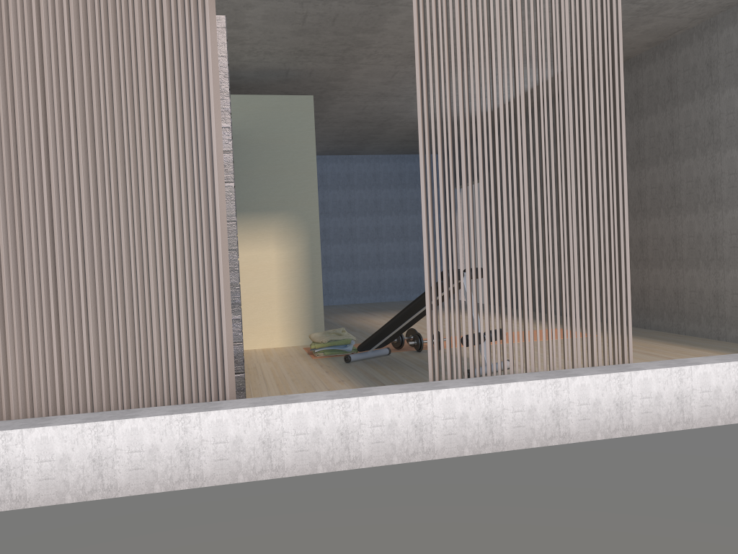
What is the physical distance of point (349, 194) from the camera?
468 inches

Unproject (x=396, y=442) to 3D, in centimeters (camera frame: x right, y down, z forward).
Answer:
(12, 73, 281)

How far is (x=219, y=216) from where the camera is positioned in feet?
9.26

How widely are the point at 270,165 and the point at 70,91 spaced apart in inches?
146

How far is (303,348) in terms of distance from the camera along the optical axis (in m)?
6.27

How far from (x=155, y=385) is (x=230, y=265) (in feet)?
2.60

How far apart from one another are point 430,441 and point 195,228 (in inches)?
55.4

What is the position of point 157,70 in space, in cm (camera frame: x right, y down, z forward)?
(-92, -90, 277)

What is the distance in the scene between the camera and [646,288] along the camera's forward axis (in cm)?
649

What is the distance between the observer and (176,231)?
110 inches

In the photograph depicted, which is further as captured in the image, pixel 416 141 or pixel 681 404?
pixel 416 141

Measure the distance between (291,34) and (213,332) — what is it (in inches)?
134

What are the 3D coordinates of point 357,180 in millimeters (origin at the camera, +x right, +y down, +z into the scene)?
(-208, -1793, 11911)

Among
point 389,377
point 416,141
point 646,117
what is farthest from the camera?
point 416,141

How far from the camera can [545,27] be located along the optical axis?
5.49 metres

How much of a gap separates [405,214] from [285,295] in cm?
606

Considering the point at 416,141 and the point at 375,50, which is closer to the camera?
the point at 375,50

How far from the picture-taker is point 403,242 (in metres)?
12.1

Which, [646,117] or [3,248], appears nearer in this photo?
[3,248]

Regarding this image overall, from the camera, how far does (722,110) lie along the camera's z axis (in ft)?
17.7

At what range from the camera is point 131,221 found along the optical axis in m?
2.75

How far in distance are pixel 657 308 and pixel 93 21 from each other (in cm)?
559

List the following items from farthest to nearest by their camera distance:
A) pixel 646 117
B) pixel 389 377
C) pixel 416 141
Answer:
pixel 416 141, pixel 646 117, pixel 389 377
